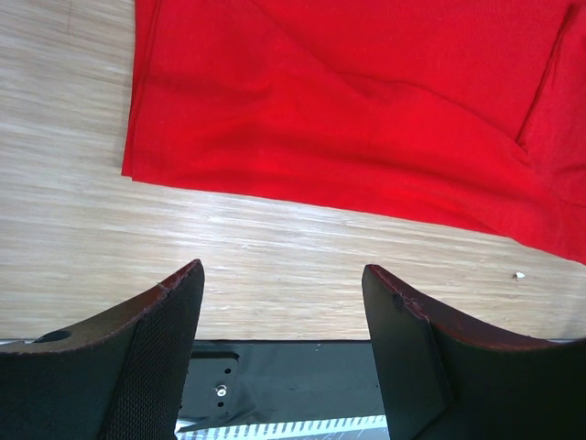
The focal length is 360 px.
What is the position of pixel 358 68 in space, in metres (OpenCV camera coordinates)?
(0.052, -0.125, 0.291)

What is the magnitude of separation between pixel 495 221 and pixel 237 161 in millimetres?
291

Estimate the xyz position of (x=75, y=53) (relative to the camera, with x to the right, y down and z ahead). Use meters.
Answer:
(-0.143, -0.110, 0.232)

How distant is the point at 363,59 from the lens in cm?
29.0

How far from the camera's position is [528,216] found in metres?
0.41

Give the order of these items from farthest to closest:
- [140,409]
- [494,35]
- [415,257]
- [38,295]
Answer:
[415,257] > [494,35] > [38,295] > [140,409]

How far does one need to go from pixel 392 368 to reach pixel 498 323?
440 mm

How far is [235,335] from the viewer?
345mm

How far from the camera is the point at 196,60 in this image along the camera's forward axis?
0.25 m

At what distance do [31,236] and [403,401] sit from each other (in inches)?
10.94

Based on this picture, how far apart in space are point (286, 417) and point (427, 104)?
0.35 metres

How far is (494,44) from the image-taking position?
1.059 feet

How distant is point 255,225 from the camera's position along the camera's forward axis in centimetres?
31.2

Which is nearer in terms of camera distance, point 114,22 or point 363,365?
point 114,22

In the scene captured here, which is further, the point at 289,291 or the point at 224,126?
the point at 289,291

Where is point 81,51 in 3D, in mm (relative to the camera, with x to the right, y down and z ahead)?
(-139, -111, 233)

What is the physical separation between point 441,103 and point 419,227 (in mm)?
123

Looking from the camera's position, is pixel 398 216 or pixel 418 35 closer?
pixel 418 35

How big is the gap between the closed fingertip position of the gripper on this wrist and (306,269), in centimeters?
19.8

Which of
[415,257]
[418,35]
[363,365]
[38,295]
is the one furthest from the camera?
[363,365]

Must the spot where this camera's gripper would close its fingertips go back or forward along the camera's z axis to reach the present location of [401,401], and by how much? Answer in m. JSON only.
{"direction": "back", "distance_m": 0.051}

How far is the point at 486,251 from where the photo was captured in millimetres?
414

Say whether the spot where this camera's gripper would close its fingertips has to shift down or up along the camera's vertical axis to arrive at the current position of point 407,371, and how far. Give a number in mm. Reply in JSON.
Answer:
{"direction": "down", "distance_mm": 21}

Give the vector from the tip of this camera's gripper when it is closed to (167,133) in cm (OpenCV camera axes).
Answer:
(-9.0, -8.3, 11.4)

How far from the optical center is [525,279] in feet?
1.49

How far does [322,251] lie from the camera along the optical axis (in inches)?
13.52

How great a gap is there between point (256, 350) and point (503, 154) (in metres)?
0.32
